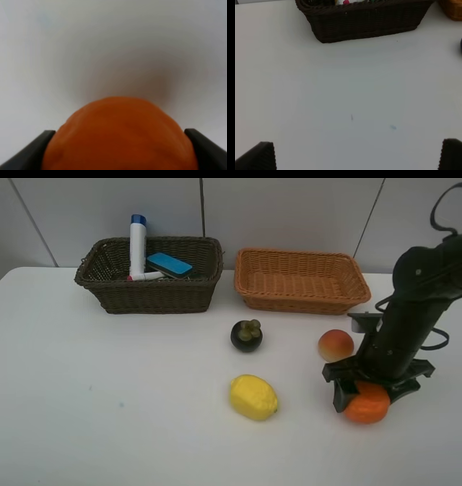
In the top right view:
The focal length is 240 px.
1. please estimate depth for the dark basket at <368, 20>
Use mm. Roughly is fine.
508
2. please estimate depth for the spot at pixel <310, 111>
Use mm. Roughly is fine.
433
3. please estimate depth for the tan basket at <460, 7>
Use mm. Roughly is fine.
555
4. please estimate depth for the spot at pixel <249, 166>
Use mm. Roughly is fine.
96
5. please estimate depth for the spot at pixel <240, 98>
Use mm. Roughly is fine.
448
